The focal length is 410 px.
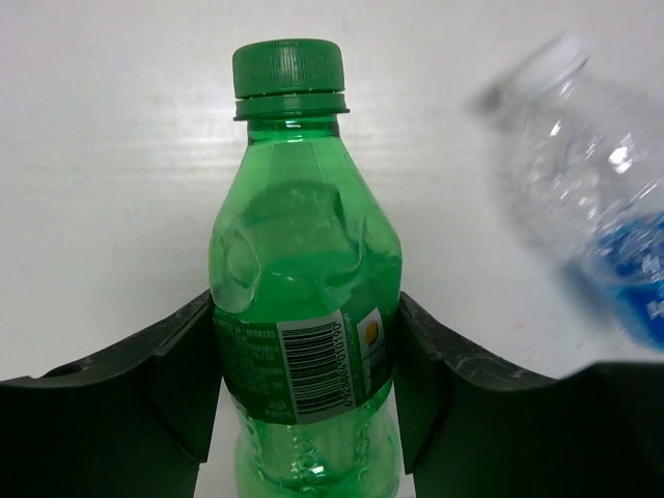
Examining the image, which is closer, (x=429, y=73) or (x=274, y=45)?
(x=274, y=45)

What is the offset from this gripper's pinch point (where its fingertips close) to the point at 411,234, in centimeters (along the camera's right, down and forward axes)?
(5.1, -2.6, 6.3)

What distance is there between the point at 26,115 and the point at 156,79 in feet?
0.20

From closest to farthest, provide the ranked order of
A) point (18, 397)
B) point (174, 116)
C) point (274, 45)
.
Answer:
point (18, 397) → point (274, 45) → point (174, 116)

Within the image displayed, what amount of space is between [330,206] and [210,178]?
0.372ft

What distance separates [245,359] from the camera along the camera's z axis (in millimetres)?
105

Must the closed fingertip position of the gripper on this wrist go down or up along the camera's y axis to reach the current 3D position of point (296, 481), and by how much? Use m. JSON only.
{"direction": "down", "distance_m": 0.052}

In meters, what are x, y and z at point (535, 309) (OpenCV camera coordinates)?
(0.118, 0.032, 0.225)

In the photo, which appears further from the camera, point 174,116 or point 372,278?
point 174,116

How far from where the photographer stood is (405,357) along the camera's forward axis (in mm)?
84

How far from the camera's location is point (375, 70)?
19.7cm

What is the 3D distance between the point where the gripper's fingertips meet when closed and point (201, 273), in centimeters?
8.1

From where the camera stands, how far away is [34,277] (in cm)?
20.0

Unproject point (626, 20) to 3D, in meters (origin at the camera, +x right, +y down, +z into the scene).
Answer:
(0.152, -0.117, 0.203)

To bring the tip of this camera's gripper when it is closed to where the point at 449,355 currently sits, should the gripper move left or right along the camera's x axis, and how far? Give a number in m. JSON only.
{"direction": "right", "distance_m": 0.032}

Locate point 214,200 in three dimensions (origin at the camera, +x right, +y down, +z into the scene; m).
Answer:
(-0.054, -0.026, 0.201)

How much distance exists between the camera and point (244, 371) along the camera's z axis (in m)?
0.11

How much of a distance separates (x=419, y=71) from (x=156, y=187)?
0.14 meters

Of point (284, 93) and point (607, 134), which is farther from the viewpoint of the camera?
point (607, 134)

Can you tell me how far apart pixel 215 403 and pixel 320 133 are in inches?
2.84

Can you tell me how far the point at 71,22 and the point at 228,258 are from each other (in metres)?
0.16

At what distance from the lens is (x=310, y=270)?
0.322 feet

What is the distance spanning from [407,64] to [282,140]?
122mm

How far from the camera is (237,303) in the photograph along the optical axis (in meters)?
0.10

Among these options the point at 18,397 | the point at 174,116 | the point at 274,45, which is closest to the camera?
the point at 18,397

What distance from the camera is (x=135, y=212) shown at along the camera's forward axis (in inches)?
7.82

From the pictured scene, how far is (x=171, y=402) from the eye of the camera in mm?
66
